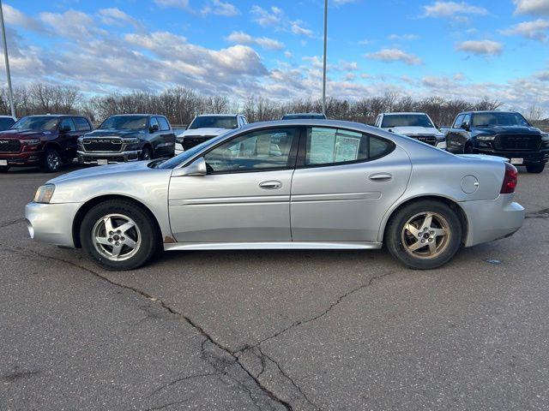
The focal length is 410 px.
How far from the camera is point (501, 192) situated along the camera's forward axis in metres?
4.19

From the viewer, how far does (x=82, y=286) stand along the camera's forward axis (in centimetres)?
388

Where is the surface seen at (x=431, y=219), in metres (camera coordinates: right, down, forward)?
(1.61, 0.15, 4.19)

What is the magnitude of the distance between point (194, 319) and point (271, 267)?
130cm

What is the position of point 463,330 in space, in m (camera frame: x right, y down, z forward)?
(1.42, 0.94, 3.05)

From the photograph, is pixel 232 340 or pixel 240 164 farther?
pixel 240 164

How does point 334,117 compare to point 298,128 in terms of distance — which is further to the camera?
point 334,117

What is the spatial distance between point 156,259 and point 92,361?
6.53 ft

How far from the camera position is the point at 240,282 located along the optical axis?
3.96 meters

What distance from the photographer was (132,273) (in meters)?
4.20

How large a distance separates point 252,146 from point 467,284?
98.4 inches

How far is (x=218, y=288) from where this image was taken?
3.82 m

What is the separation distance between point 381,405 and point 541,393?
932mm

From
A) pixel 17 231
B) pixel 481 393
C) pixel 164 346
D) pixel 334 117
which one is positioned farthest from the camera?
pixel 334 117

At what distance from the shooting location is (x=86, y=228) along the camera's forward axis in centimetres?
417

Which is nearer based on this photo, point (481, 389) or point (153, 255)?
point (481, 389)

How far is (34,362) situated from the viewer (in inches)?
105

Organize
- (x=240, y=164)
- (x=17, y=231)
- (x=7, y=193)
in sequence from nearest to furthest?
(x=240, y=164)
(x=17, y=231)
(x=7, y=193)

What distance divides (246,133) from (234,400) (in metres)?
2.69

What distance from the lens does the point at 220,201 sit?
159 inches

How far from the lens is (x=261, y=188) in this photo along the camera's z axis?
4.03 m

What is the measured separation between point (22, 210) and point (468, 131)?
457 inches

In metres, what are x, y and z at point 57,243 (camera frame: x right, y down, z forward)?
(-2.26, 0.40, 4.23)
